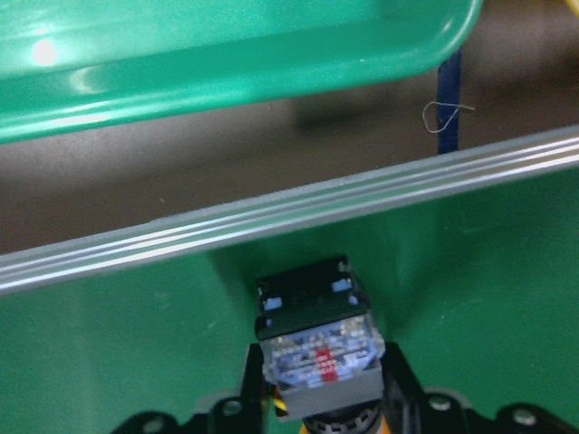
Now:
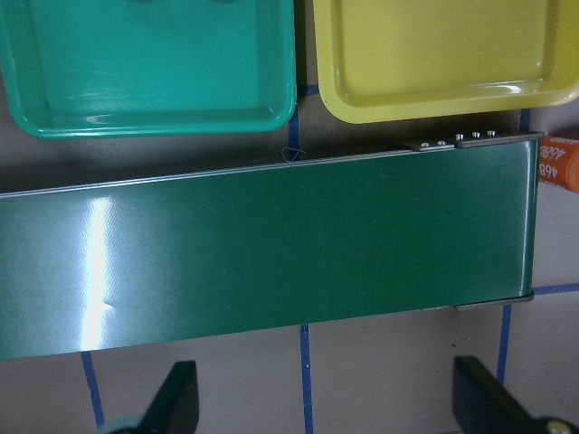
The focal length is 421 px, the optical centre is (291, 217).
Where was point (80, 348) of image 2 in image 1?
out of view
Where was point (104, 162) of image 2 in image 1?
[50, 180]
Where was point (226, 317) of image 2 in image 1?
out of view
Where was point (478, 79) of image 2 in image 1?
out of view
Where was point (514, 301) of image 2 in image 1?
out of view
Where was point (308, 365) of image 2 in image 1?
out of view
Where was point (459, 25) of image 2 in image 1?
out of view
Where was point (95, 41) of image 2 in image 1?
out of view
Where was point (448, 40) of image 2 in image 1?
out of view
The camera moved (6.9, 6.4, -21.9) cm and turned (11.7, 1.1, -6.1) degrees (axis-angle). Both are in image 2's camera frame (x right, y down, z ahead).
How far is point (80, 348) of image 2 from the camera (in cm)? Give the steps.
In image 1: out of view, so can't triangulate
Depth ≈ 38.4 cm
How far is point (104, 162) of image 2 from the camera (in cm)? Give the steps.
In image 1: (50, 180)
Lens distortion: small
Without the rotation = (50, 180) rotated by (-11.7, -1.1, 6.1) degrees = (41, 240)
Disparity in y = 240 − 162 = 78 px
Pixels from centre = 240 − 217 = 23 px
Depth = (focal length × move down − pixels from centre × move ahead) ÷ disparity = (421 × 6.4 − 23 × (-21.9)) ÷ 78 = (2694.4 − (-503.7)) ÷ 78 = 3198.1 ÷ 78 = 41.0 cm
